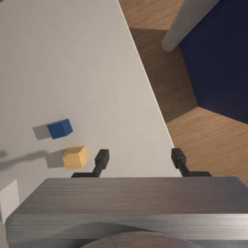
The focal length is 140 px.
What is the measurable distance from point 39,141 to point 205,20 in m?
0.714

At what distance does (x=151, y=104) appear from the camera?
0.258 m

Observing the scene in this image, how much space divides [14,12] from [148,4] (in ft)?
2.948

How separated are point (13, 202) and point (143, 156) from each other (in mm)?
306

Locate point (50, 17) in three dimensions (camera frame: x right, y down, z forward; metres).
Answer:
(-0.117, -0.172, 0.239)

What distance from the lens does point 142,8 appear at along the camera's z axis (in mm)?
874

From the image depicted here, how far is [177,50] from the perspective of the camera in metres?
0.911

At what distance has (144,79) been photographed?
248mm

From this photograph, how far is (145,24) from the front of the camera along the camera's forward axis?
893mm

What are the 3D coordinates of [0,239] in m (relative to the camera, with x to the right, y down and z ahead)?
(-0.312, 0.298, 0.389)

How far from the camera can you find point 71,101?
273mm

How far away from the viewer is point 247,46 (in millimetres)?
392

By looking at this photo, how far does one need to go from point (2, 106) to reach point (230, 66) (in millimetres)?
690

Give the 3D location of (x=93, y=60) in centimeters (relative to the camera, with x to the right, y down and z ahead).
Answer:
(-5.0, -11.0, 24.9)

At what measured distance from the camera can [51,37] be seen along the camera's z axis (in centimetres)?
24.7

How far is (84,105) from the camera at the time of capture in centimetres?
27.2
